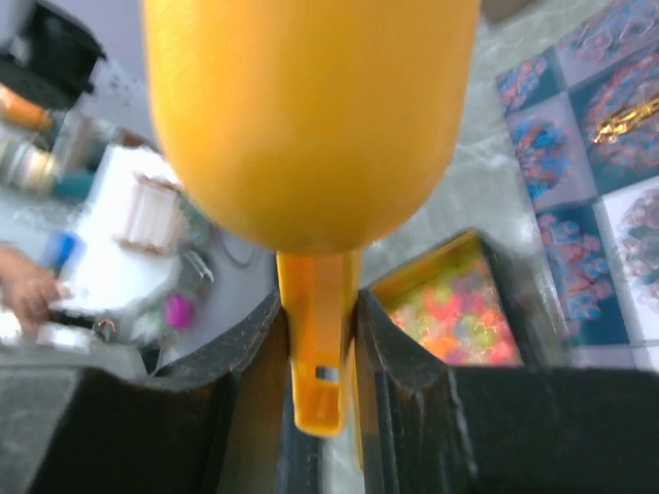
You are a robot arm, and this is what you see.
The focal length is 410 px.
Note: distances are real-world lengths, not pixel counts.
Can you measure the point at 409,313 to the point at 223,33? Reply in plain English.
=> About 379 millimeters apart.
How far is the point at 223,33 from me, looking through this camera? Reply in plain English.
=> The depth is 67 millimeters.
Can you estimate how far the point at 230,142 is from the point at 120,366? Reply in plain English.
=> ~711 millimeters
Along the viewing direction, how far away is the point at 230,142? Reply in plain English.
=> 75 millimeters, roughly.
